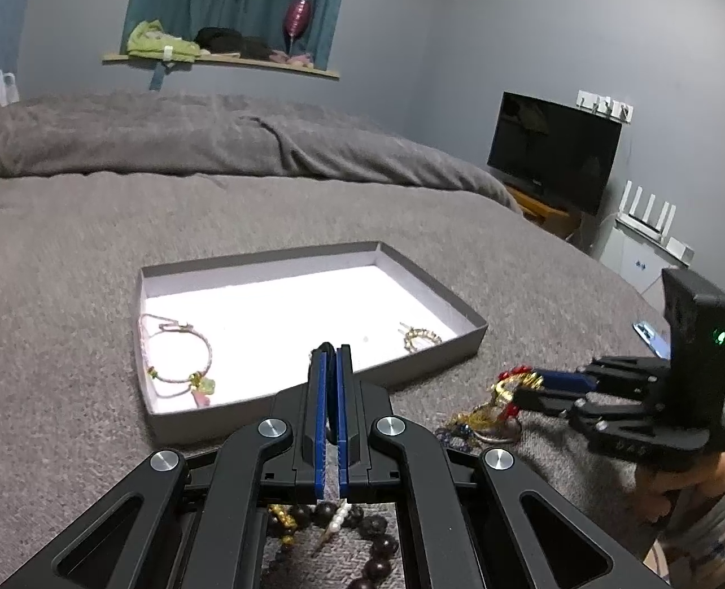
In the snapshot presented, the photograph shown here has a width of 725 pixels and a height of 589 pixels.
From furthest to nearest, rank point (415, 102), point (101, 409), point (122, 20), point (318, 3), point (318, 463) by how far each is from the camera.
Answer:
point (415, 102)
point (318, 3)
point (122, 20)
point (101, 409)
point (318, 463)

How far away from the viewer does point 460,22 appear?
6.139 feet

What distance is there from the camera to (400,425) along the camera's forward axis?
7.9cm

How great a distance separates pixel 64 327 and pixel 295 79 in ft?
7.555

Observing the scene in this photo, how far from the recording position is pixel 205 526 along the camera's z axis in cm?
4.7

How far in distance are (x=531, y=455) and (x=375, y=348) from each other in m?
0.168

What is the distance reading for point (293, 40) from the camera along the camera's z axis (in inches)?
86.51

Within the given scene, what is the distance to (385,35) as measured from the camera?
204.1cm

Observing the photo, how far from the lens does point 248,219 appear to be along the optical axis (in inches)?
20.27

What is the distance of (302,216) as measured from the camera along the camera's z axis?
0.568 metres

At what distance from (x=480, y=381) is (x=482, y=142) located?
2.095 meters

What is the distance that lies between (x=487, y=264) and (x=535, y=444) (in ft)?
1.148

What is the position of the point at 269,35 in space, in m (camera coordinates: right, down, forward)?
(-0.707, -2.072, 2.151)

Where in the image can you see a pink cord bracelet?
[178, 361]

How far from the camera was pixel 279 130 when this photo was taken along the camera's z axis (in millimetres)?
741

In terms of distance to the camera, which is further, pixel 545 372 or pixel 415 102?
pixel 415 102

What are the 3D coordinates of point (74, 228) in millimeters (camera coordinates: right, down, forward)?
(-416, -90, 370)

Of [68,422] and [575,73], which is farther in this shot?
[575,73]
